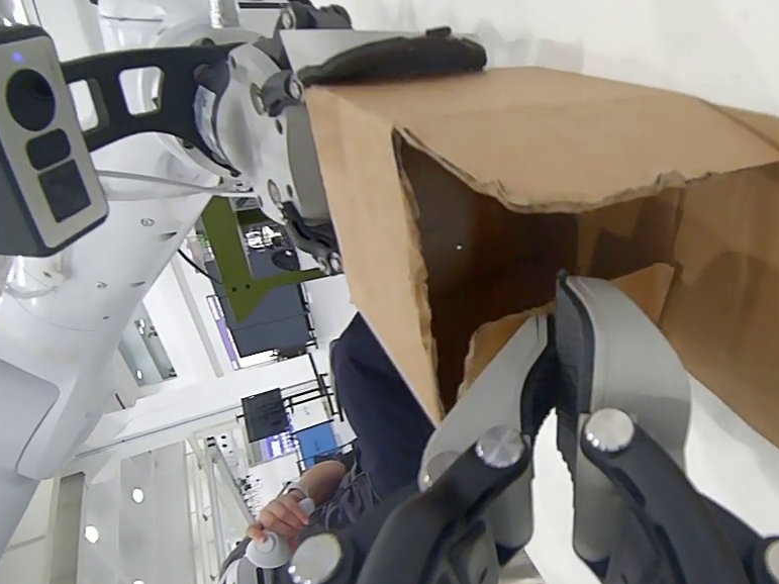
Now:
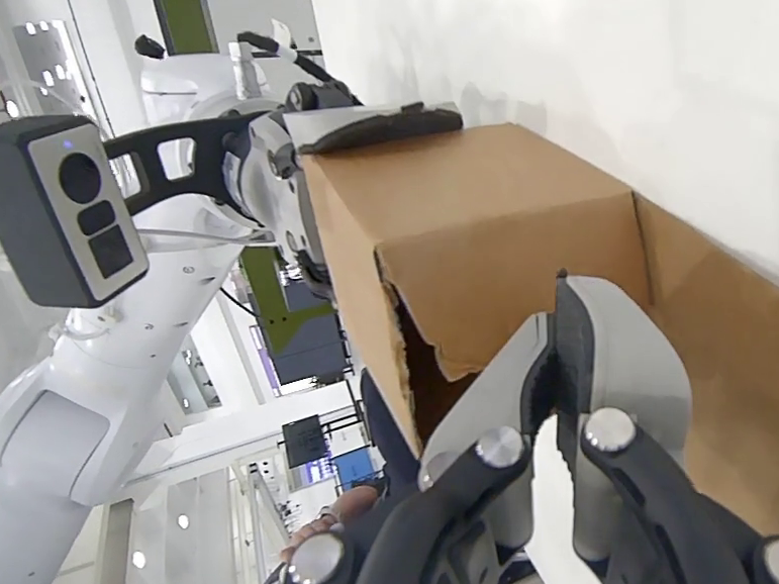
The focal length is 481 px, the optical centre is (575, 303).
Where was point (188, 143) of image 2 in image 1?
[154, 74]
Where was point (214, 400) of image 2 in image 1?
[169, 372]
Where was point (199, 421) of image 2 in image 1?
[153, 393]
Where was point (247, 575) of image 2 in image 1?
[205, 550]
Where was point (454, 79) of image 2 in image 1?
[462, 16]
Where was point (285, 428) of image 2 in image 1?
[244, 402]
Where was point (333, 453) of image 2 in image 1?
[295, 427]
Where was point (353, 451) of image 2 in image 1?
[316, 425]
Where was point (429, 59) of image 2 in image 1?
out of view
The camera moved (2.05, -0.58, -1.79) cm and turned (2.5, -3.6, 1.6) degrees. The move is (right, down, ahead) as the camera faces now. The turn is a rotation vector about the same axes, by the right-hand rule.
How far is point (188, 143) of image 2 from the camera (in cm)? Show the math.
Same point in image 1: (154, 74)
Lens distortion: too large to triangulate
Depth ≈ 22.5 cm
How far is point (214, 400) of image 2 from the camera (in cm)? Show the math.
Same point in image 1: (169, 372)
Lens distortion: too large to triangulate
Depth ≈ 535.6 cm
